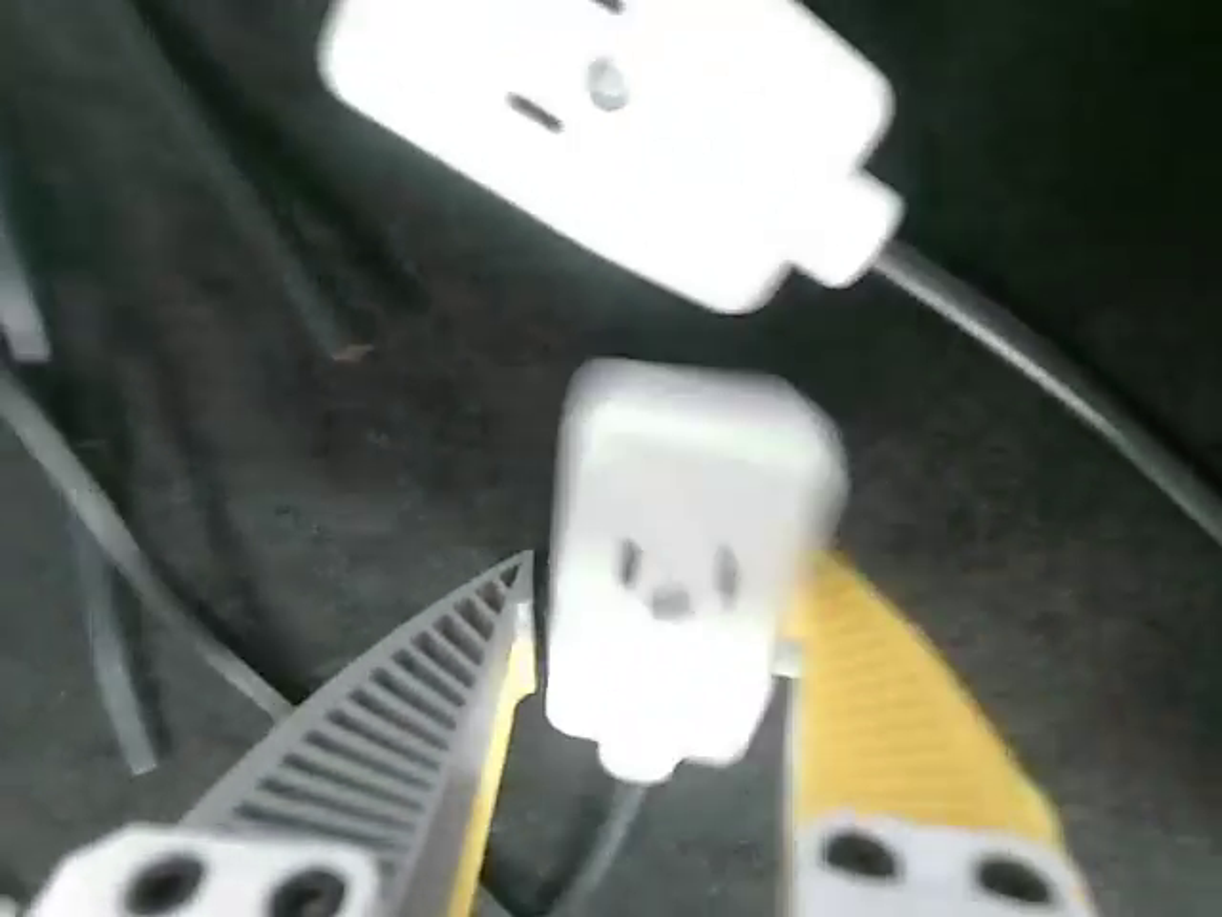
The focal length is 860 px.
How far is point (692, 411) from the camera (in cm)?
11.1
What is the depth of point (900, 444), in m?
0.130
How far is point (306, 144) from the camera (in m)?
0.132
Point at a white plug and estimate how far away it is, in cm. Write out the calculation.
Location: (701, 482)
Edge pixels: (552, 563), (793, 589)
Apparent span = sqrt((793 - 552)^2 + (589 - 563)^2) = 242 px
Physical span: about 3.3 cm
Depth = focal length * physical span / apparent span = 860 * 3.3 / 242 = 11.7 cm
